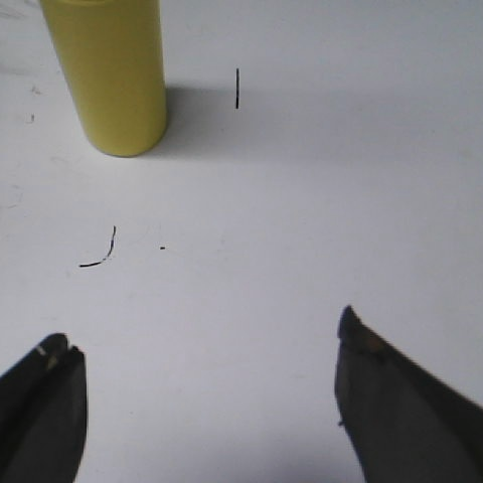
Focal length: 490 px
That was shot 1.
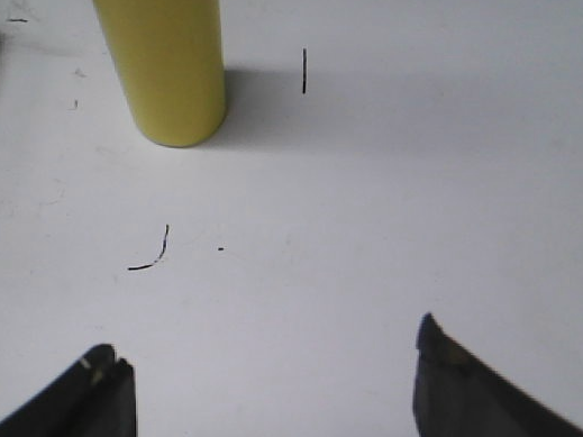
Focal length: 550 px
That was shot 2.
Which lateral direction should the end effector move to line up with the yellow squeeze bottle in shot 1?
Left
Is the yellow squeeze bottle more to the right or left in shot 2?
Left
